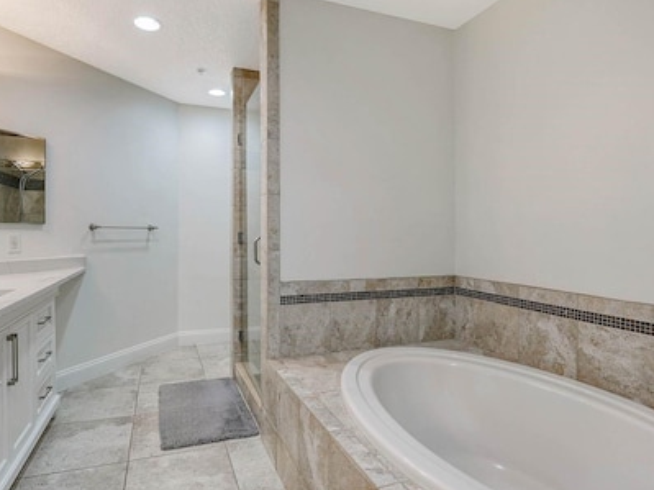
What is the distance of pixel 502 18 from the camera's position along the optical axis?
1.90m

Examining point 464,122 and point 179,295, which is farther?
point 179,295

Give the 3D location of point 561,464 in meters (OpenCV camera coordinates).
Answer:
(0.84, 0.80, 1.49)

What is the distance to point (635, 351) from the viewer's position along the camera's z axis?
1488 millimetres

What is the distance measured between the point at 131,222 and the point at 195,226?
614mm

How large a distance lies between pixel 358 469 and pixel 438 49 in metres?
2.14

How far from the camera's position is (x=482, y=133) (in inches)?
80.6

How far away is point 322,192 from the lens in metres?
1.88

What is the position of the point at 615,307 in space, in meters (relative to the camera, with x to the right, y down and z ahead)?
(1.08, 0.23, 1.54)

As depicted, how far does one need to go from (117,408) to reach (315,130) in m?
2.05

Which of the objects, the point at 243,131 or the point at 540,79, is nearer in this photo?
the point at 540,79

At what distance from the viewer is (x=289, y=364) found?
177cm

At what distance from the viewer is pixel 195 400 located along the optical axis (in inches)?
92.3

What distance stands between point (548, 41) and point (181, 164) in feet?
9.03

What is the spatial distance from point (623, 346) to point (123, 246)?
9.91ft

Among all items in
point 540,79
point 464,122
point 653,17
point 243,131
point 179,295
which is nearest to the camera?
point 653,17

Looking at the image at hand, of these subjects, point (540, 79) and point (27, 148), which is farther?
point (27, 148)

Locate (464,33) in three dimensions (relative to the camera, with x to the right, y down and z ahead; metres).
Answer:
(0.76, -1.21, 2.12)

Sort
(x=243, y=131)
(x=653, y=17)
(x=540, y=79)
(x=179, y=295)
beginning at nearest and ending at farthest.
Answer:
(x=653, y=17), (x=540, y=79), (x=243, y=131), (x=179, y=295)

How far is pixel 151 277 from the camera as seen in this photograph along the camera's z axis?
118 inches

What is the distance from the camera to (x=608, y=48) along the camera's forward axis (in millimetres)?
1503

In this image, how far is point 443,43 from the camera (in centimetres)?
217

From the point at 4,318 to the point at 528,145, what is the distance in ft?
7.85
